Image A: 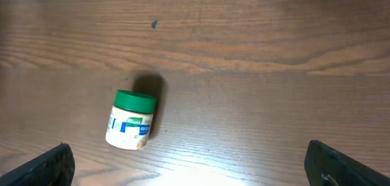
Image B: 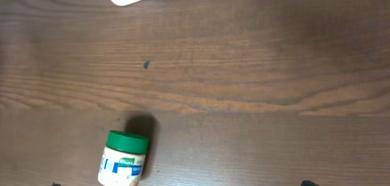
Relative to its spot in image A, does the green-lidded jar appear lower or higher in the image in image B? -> Lower.
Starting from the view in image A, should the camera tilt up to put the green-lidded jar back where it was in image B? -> Yes.
